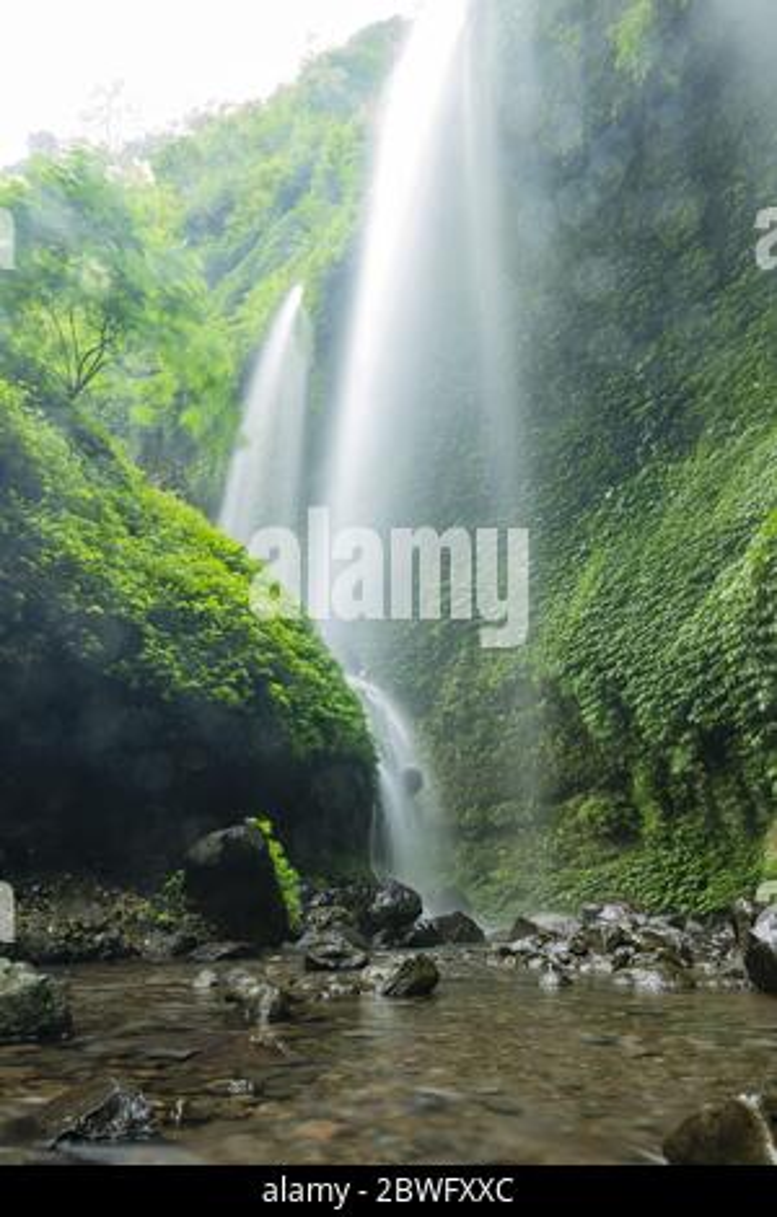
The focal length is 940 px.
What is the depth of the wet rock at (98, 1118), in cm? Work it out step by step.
Opposite edges: (48, 1139), (156, 1131)
Physical span ≈ 32.6 cm
Span in pixels = √((156 − 48)² + (1139 − 1131)²) = 108 px
Depth = focal length × physical span / span in pixels = 940 × 32.6 / 108 = 283.7 cm
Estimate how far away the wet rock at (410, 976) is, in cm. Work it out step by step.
Opposite edges: (384, 982), (439, 982)
Physical span ≈ 35.1 cm
Span in pixels = 439 − 384 = 55 px
Depth = focal length × physical span / span in pixels = 940 × 35.1 / 55 = 599.9 cm
